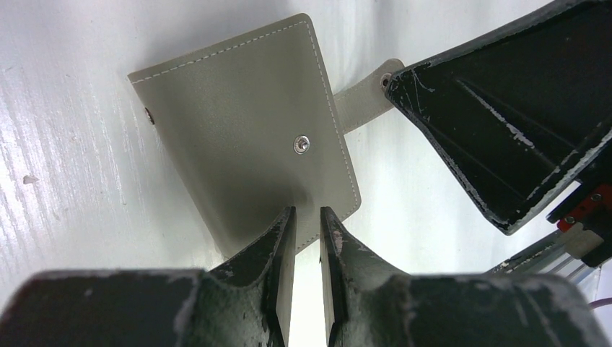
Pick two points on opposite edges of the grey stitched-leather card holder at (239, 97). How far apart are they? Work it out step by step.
Real size: about 7.5 cm
Opposite edges: (181, 174), (337, 118)
Apparent size = sqrt((337 - 181)^2 + (174 - 118)^2) = 166 px
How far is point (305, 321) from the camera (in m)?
0.19
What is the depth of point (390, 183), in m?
0.21
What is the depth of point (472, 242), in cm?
27.4
